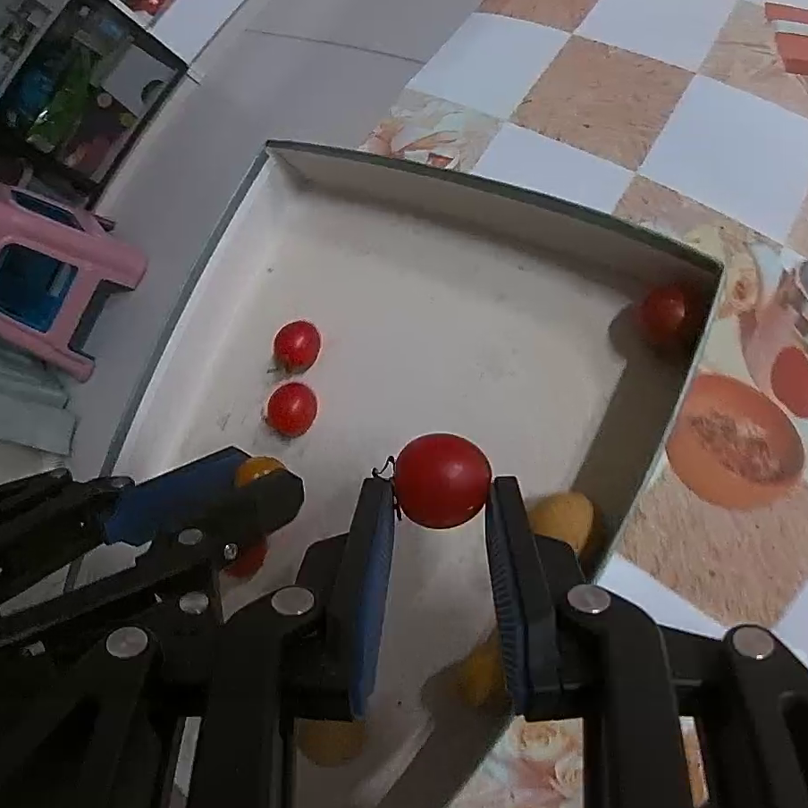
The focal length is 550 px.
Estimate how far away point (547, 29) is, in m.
0.23
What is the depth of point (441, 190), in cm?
20.5
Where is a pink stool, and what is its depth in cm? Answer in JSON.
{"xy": [37, 276], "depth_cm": 114.1}
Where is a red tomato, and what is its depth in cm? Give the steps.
Location: (441, 480)
Edges: (392, 481), (491, 481)
Apparent size = 491 − 392 = 99 px
Physical size ≈ 2.2 cm
Depth = focal length × physical size ÷ apparent size = 550 × 2.2 ÷ 99 = 12.2 cm
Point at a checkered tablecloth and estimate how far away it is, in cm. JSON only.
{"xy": [761, 150], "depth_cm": 18.0}
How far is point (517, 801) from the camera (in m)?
0.15
